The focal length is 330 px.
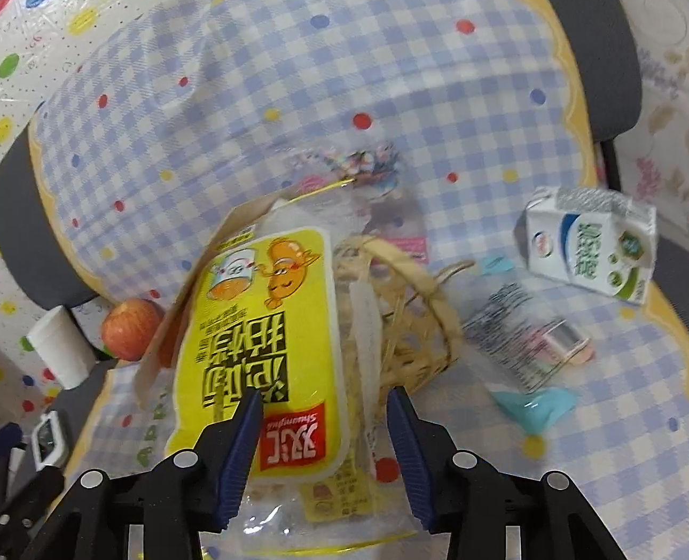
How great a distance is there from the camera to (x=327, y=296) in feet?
0.435

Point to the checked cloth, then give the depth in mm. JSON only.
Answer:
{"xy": [374, 74], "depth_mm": 228}

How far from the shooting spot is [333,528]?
0.434 feet

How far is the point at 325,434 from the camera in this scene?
0.326 feet

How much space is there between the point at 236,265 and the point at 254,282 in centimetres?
2.2

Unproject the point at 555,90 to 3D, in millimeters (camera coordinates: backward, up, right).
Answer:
(-209, 171, 186)

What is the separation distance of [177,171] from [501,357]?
0.299 meters

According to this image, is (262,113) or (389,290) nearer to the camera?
(389,290)

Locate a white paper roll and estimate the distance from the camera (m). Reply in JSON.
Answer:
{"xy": [57, 346], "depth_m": 0.312}

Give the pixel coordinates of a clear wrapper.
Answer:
(520, 340)

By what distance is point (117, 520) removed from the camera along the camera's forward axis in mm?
46

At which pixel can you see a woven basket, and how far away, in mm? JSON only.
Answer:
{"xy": [418, 319], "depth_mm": 143}

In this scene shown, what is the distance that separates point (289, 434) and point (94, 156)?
1.095 feet

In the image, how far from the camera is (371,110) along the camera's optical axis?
0.243 metres

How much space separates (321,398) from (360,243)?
7.8 centimetres

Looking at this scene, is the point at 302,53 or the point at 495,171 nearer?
the point at 302,53

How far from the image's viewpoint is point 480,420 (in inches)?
6.45

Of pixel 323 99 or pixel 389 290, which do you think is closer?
pixel 389 290

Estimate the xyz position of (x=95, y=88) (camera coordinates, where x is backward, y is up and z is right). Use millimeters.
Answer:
(-222, 207, -246)

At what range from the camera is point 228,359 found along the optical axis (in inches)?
5.05

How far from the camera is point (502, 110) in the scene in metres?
0.231

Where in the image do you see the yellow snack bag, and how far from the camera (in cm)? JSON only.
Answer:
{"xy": [261, 346], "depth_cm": 12.6}

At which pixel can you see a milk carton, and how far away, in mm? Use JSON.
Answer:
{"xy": [589, 248], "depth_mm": 195}
